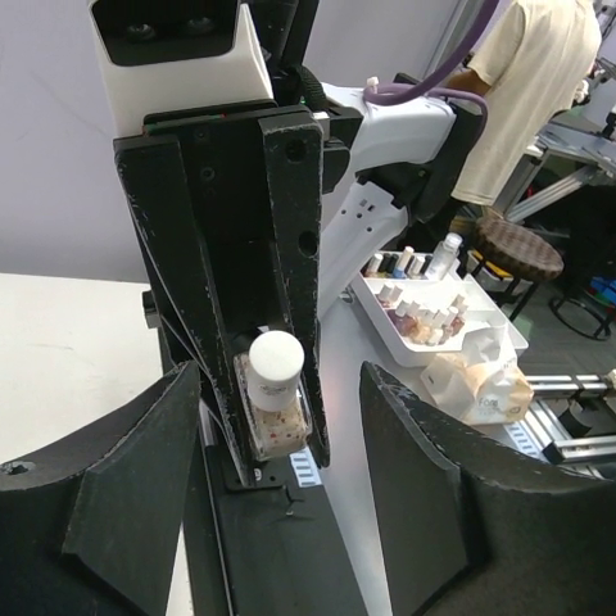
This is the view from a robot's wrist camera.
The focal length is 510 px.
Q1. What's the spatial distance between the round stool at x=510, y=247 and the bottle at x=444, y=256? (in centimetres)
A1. Roughly 76.4 centimetres in a straight line.

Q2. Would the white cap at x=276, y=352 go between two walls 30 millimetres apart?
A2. Yes

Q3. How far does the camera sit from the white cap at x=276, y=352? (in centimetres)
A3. It's roughly 14.5 centimetres from the lens.

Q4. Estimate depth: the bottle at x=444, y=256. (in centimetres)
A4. 92.9 centimetres or so.

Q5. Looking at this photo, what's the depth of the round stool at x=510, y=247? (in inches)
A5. Roughly 61.6 inches.

